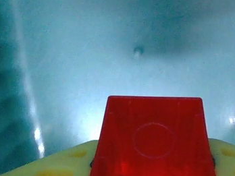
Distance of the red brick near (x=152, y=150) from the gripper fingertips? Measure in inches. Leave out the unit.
0.7

